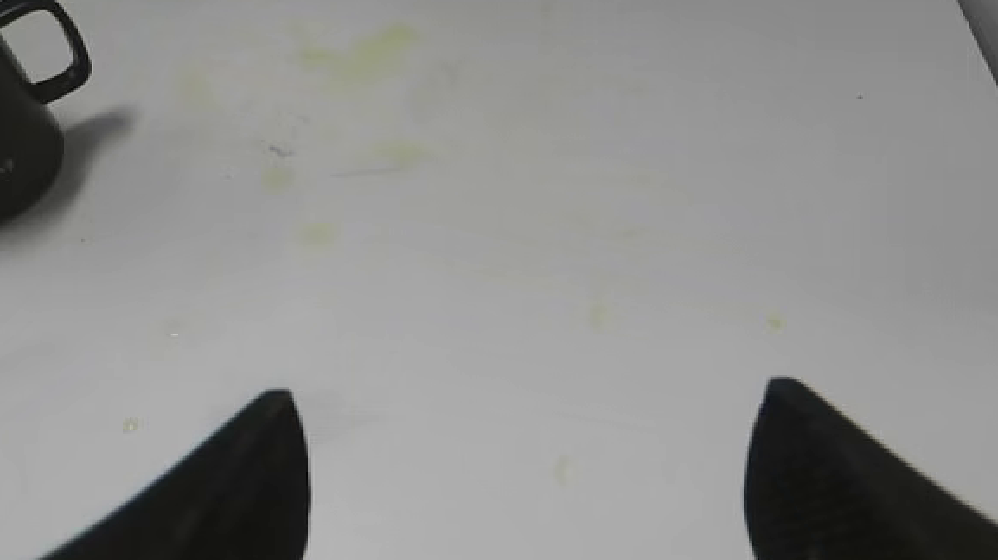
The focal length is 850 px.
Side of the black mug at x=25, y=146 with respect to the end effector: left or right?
left
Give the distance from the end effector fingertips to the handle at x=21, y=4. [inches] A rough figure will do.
15 inches
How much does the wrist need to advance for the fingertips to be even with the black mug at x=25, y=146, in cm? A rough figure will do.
29 centimetres
